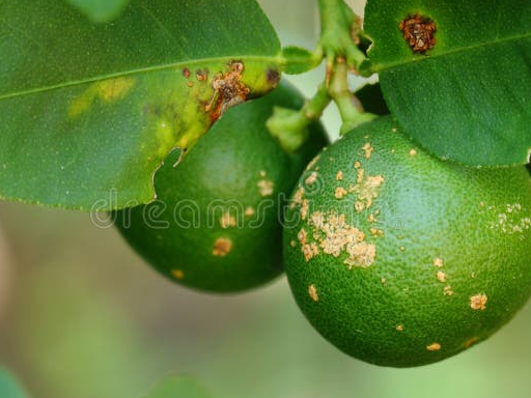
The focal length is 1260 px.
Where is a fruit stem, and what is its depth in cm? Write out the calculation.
Pixel: (297, 120)
Edge pixels: (276, 138), (328, 93)
Size in the image = sqrt((328 - 276)^2 + (138 - 93)^2) = 69 px
Actual size: about 1.2 cm
Distance = focal length * actual size / size in the image = 1260 * 1.2 / 69 = 21.9 cm
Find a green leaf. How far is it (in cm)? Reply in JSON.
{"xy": [84, 84], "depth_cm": 19.1}
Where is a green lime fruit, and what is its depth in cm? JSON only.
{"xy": [411, 247], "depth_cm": 19.5}
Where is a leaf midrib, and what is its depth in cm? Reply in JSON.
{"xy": [78, 83], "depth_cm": 19.1}
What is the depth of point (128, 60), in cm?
19.3
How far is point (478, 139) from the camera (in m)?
0.193
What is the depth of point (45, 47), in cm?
18.7
